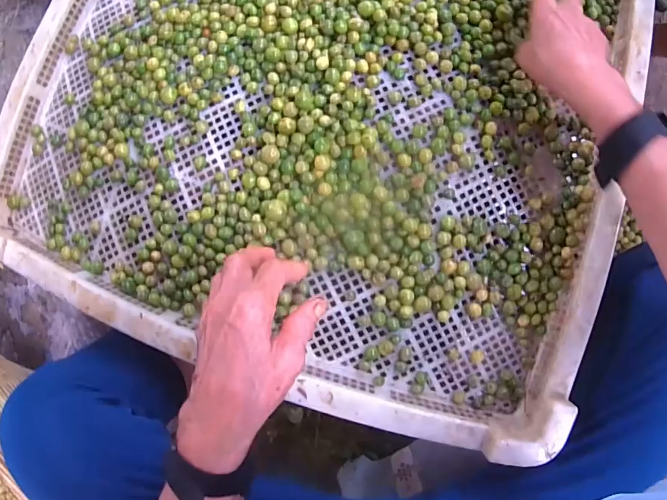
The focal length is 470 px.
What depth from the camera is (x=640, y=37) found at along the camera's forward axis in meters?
0.339

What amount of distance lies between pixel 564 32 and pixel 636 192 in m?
0.136

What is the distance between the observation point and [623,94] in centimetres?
26.8

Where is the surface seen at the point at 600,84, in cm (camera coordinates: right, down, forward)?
(18.4, -11.2, 27.3)

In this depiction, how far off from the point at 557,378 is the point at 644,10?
35.9 cm

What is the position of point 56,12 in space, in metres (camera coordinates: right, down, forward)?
(-0.285, -0.217, 0.361)

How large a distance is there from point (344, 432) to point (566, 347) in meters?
0.413

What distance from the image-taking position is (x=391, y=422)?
0.355 m

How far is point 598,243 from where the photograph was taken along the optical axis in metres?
0.347

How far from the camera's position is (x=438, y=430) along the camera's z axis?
1.166ft

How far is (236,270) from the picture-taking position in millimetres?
315

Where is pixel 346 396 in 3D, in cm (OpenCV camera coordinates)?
(0.8, 11.6, 35.9)

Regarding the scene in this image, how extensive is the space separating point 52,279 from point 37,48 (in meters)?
0.219

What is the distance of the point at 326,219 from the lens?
38.4 cm

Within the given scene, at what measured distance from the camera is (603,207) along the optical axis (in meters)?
0.346

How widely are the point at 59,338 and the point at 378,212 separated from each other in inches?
24.88

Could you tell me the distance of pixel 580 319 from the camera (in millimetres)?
351
